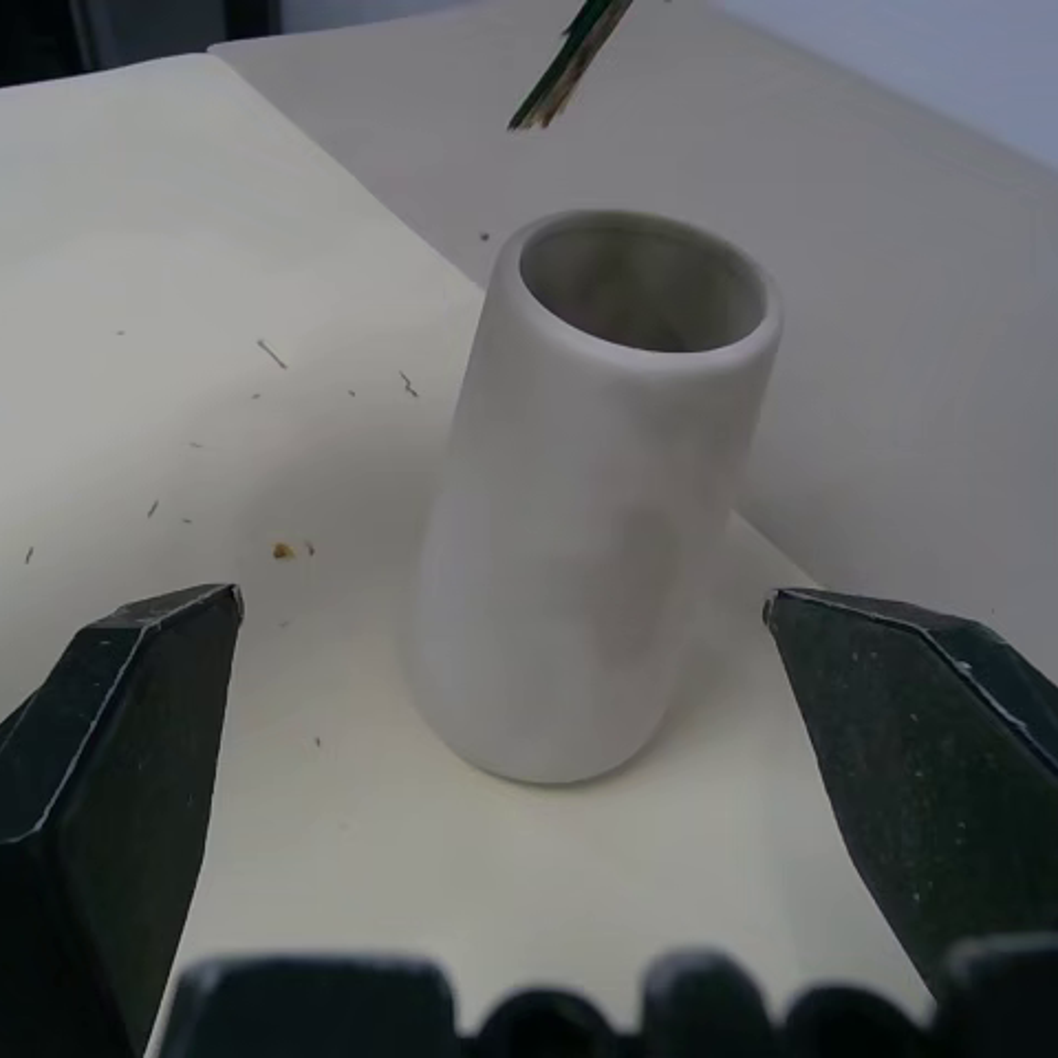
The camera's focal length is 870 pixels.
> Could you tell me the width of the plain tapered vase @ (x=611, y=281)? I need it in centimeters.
6.8 centimeters
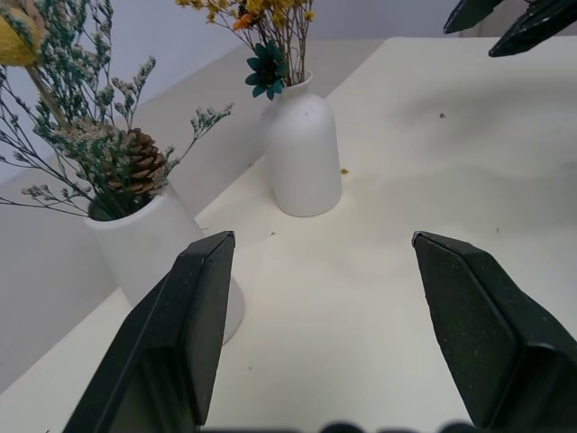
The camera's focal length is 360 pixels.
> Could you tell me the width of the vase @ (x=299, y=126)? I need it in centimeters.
7.0 centimeters
